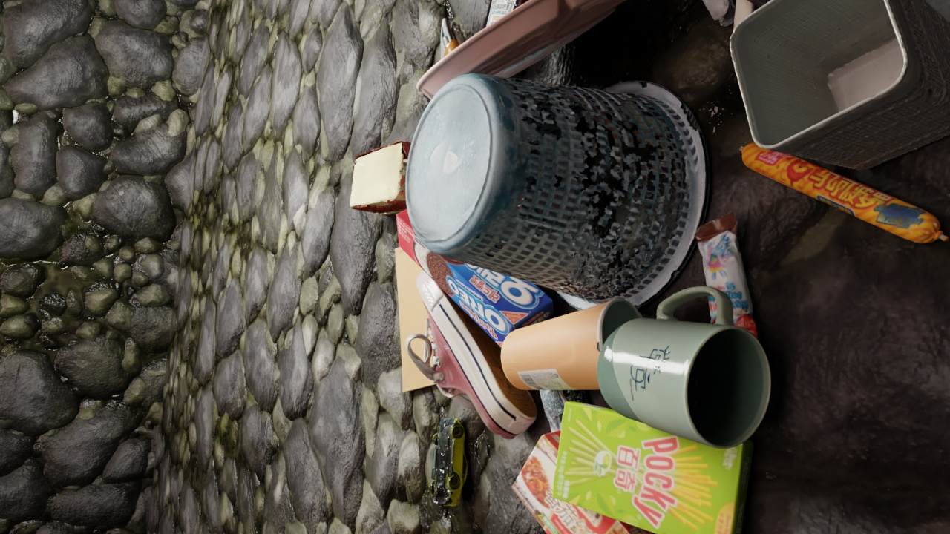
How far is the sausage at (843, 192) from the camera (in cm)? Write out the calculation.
Edge pixels: (740, 151), (948, 238)
Real size ≈ 15.6 cm
Apparent size = √((948 - 740)² + (238 - 151)²) = 225 px
Focal length ≈ 680 px
Distance from the camera = focal length × real size / apparent size = 680 × 15.6 / 225 = 47.1 cm
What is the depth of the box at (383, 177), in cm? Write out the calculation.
Edge pixels: (391, 144), (391, 214)
Real size ≈ 10.1 cm
Apparent size = 214 - 144 = 70 px
Distance from the camera = focal length × real size / apparent size = 680 × 10.1 / 70 = 98.1 cm
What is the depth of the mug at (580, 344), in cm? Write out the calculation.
Edge pixels: (500, 359), (641, 316)
Real size ≈ 13.4 cm
Apparent size = √((641 - 500)² + (359 - 316)²) = 147 px
Distance from the camera = focal length × real size / apparent size = 680 × 13.4 / 147 = 62.0 cm
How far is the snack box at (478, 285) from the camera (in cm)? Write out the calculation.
Edge pixels: (405, 210), (525, 327)
Real size ≈ 18.2 cm
Apparent size = √((525 - 405)² + (327 - 210)²) = 168 px
Distance from the camera = focal length × real size / apparent size = 680 × 18.2 / 168 = 73.7 cm
